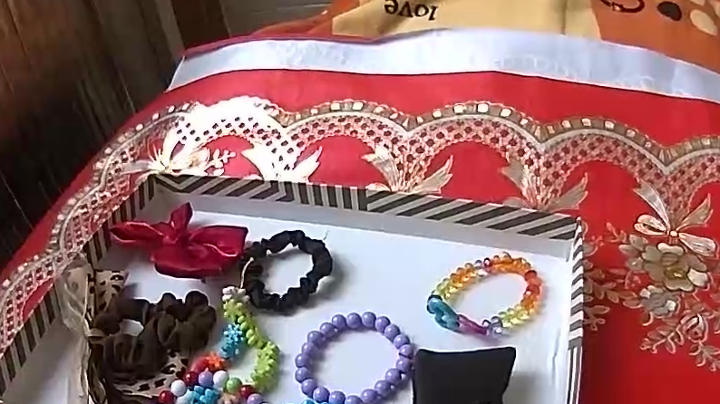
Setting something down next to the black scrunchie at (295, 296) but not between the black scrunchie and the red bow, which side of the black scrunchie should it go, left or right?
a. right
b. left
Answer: a
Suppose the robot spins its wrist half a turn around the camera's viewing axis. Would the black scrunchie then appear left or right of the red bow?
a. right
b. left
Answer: b
